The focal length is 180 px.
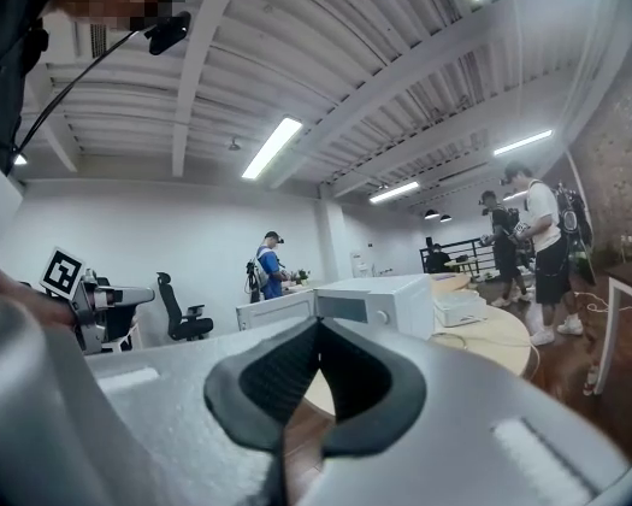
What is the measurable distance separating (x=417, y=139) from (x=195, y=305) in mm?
4359

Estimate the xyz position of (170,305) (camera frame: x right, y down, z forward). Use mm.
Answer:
(-1852, 711, 1968)

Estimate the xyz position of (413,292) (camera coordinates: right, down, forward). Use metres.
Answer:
(0.317, 0.133, 0.554)

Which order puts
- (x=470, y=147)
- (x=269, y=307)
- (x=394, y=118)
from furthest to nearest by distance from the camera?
(x=470, y=147) → (x=394, y=118) → (x=269, y=307)

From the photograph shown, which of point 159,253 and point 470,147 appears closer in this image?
point 159,253

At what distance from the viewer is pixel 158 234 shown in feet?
7.10

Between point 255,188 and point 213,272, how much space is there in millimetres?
1656

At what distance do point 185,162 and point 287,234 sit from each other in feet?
7.19

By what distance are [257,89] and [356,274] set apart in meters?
3.95

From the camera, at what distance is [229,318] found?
8.883 feet

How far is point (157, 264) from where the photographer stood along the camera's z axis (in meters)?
2.14

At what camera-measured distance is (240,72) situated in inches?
45.50

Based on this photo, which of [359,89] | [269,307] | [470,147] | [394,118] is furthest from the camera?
[470,147]

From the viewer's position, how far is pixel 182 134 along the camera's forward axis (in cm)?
149.7

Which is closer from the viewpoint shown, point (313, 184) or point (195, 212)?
point (195, 212)

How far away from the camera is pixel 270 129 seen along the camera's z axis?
2.05 meters

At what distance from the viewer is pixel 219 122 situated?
5.679 ft

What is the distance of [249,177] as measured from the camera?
2170mm

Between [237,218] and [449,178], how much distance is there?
16.332 feet

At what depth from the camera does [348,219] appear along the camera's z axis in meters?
4.55

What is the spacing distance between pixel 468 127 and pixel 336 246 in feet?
10.66

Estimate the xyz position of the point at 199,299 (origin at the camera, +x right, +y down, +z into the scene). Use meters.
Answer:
(-1.739, 0.725, 2.464)

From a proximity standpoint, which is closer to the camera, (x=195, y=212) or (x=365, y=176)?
(x=195, y=212)
